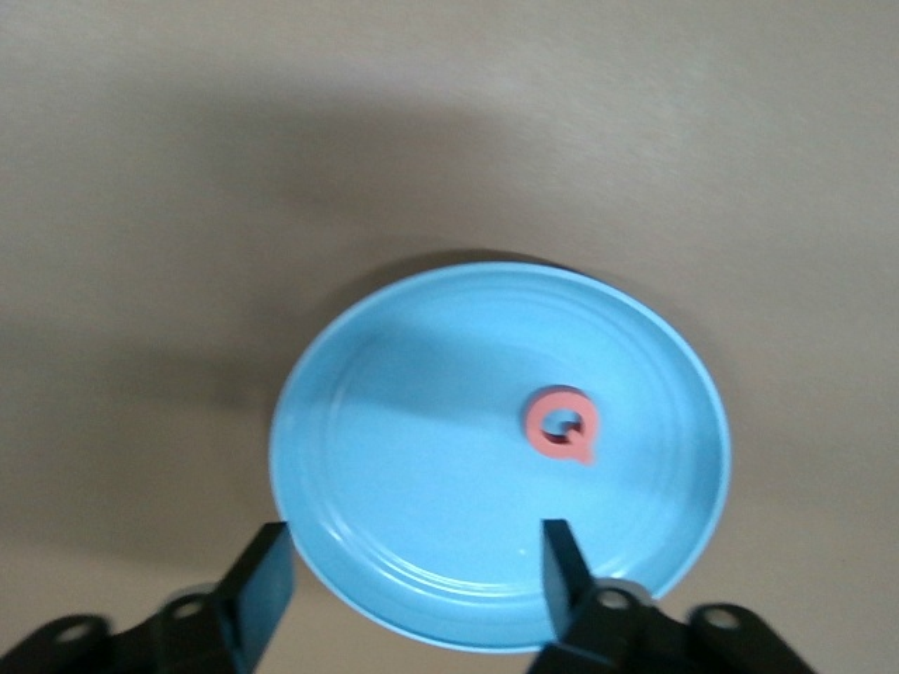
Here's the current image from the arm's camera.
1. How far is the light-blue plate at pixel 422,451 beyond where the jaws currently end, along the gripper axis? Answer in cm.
8.9
